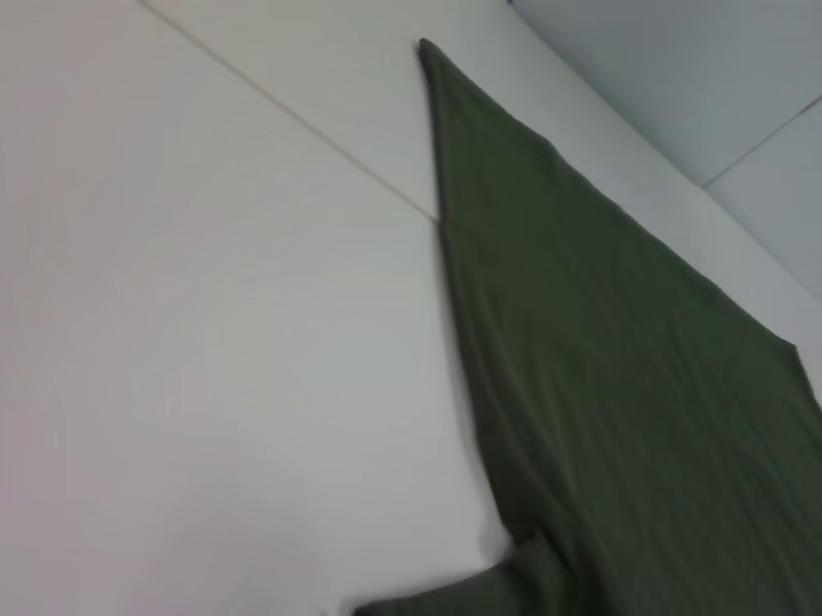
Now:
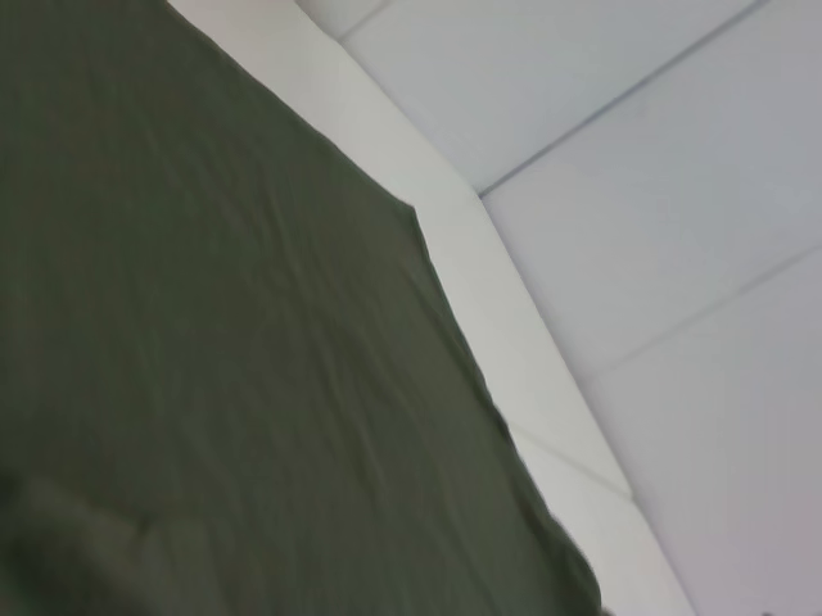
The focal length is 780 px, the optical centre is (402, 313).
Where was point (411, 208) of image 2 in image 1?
[793, 347]
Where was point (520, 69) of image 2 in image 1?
out of view
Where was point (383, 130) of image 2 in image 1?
[752, 269]
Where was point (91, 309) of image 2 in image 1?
[587, 432]
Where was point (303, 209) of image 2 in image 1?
[704, 350]
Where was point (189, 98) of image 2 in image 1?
[612, 259]
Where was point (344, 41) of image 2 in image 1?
[709, 188]
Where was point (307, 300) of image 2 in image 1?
[720, 434]
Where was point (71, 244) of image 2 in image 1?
[568, 381]
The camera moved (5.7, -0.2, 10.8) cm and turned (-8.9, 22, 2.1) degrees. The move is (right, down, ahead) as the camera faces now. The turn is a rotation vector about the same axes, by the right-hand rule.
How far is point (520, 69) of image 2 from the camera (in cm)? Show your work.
Match in image 1: out of view, so can't triangulate
Depth by eye ≈ 114.2 cm
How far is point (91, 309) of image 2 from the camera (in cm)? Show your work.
Match in image 1: (587, 432)
Lens distortion: small
With the camera's turn undone = (587, 432) rotated by (8.9, -22, -2.1) degrees = (284, 306)
Disparity in x = 284 − 91 = 193 px
Pixels from centre = 284 − 402 = -118 px
Depth = (focal length × move right − pixels from centre × move ahead) / disparity = (780 × 5.7 − (-118) × 10.8) / 193 = (4446 − (-1274.4)) / 193 = 5720.4 / 193 = 29.6 cm
